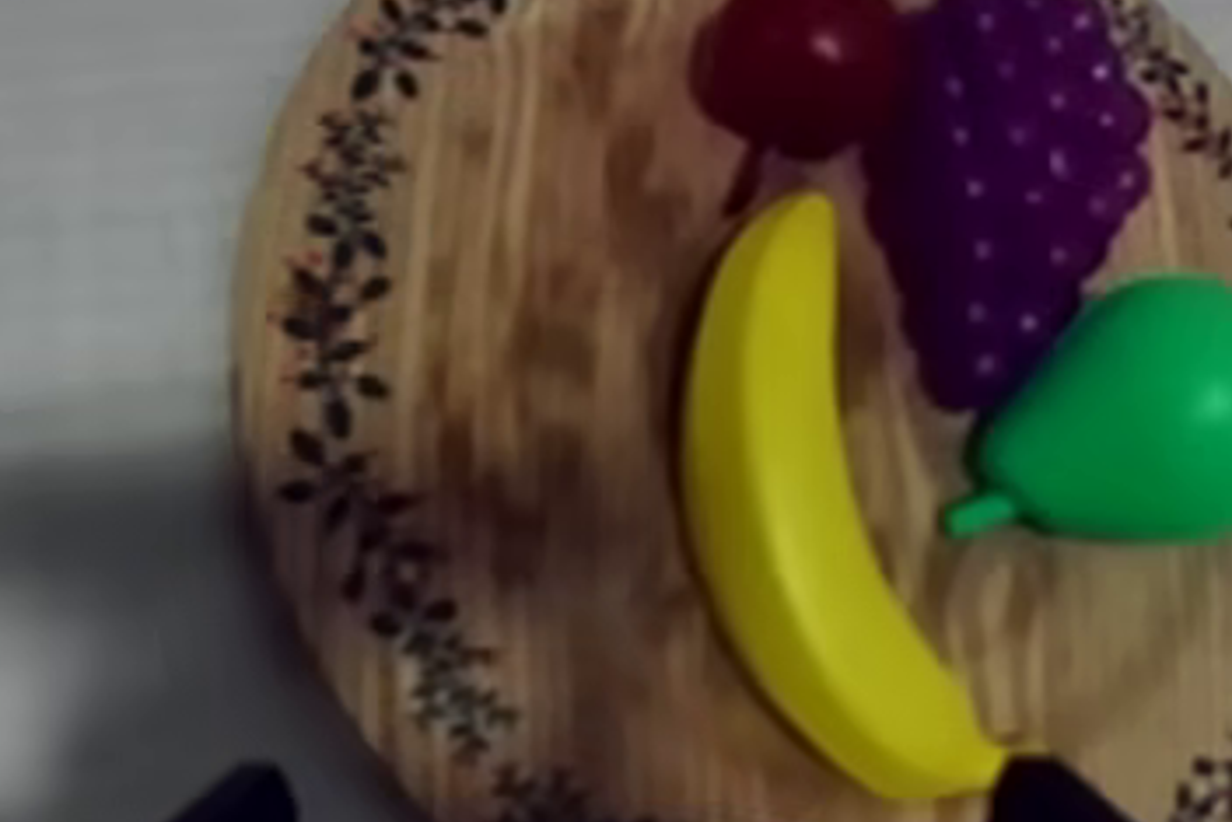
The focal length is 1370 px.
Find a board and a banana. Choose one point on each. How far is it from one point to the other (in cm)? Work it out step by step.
Board: at (481, 229), depth ~ 29.5 cm
Banana: at (834, 648), depth ~ 27.5 cm
Gap across the image ~ 11.9 cm
Depth gap = 29.5 - 27.5 = 2.0 cm
Straight-line distance = sqrt(gap across the image**2 + depth gap**2) = sqrt(11.9**2 + 2.0**2) = 12.1 cm
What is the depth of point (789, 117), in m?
0.31
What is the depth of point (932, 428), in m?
0.33
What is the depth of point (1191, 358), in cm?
28.7
